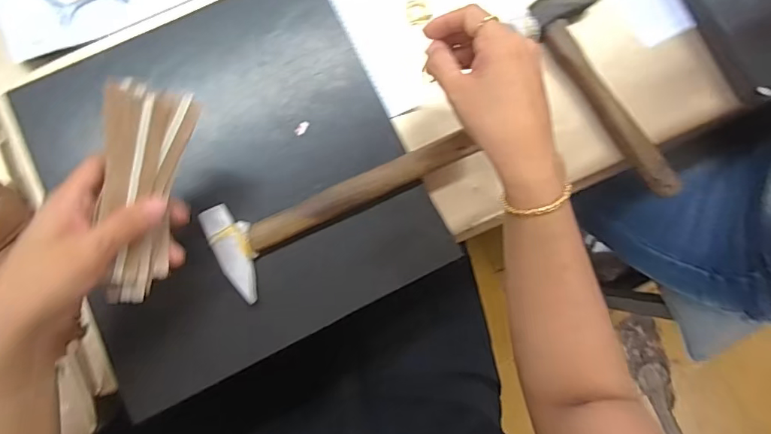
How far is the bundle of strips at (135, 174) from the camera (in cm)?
31.2
